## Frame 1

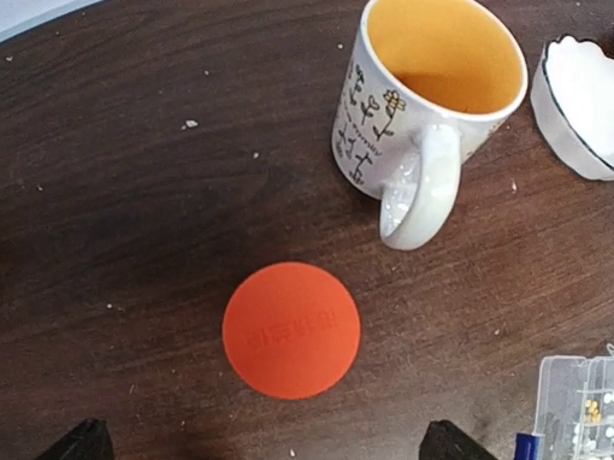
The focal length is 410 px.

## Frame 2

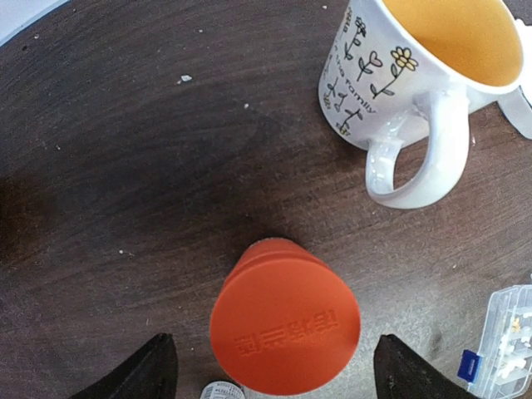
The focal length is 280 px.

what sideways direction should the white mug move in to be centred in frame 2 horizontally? left
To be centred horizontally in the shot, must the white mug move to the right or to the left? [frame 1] left
